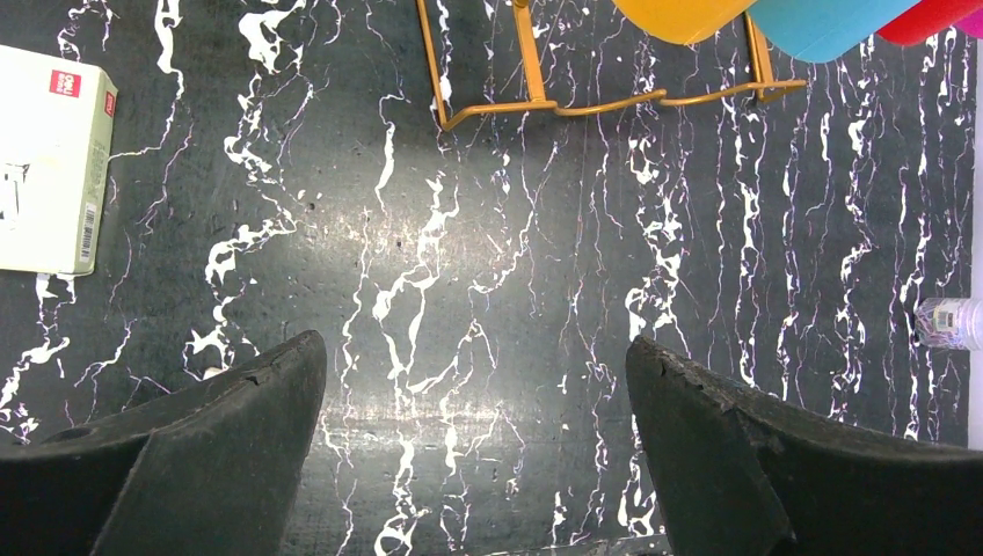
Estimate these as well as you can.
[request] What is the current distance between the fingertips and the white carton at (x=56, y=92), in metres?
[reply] 0.268
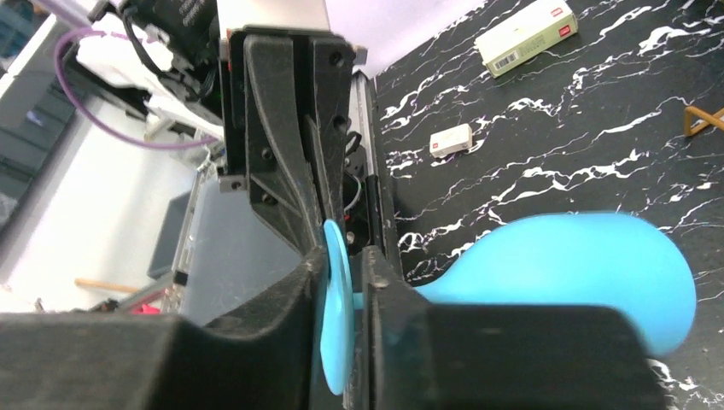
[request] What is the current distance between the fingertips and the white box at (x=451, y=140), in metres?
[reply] 0.385
